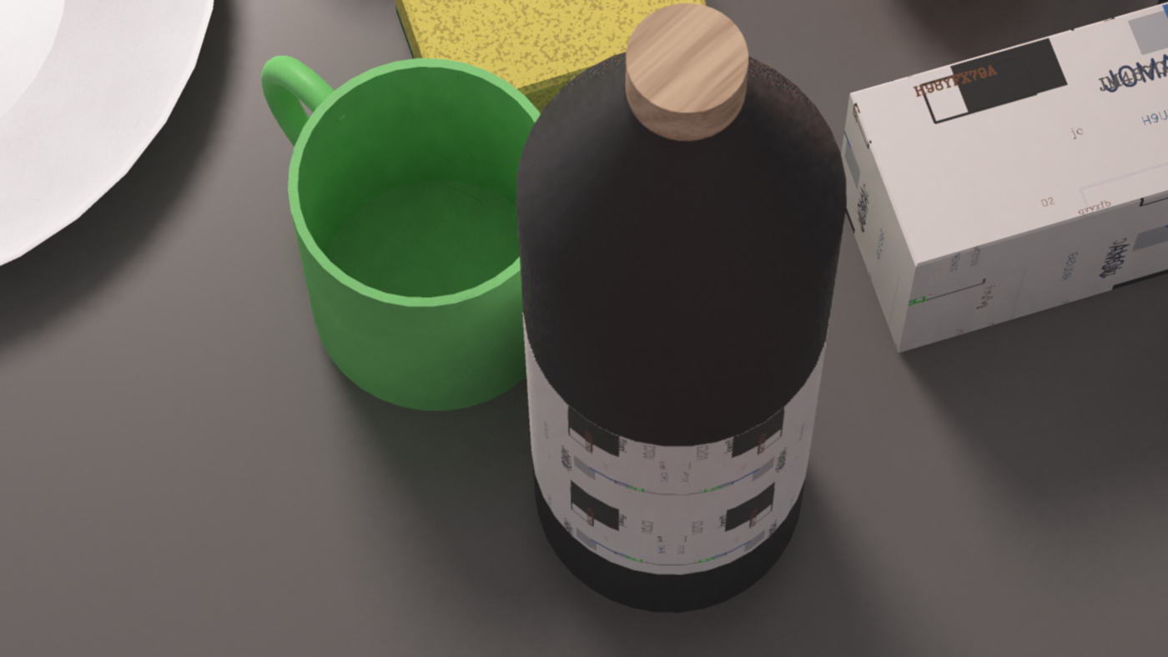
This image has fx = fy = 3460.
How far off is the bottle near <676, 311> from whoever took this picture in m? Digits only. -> 0.896
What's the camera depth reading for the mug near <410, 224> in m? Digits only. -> 1.167
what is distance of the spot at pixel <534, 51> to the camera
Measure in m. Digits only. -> 1.156
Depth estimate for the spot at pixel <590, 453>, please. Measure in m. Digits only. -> 1.003
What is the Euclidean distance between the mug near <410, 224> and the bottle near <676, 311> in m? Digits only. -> 0.284
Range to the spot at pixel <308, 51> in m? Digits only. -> 1.196
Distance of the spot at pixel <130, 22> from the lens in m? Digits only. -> 1.187
